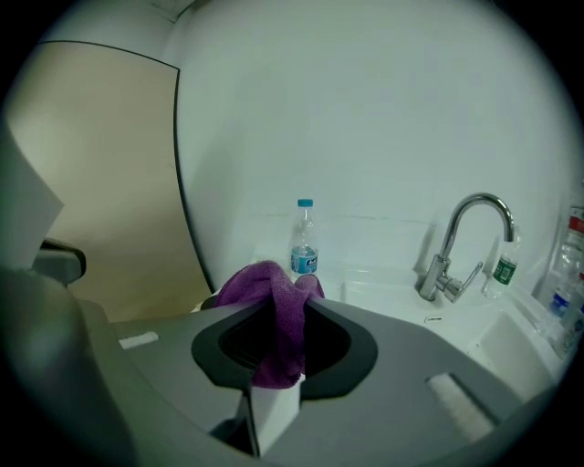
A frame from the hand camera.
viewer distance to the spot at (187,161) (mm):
452
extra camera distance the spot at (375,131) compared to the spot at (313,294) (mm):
152
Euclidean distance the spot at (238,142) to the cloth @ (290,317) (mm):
460
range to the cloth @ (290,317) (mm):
88
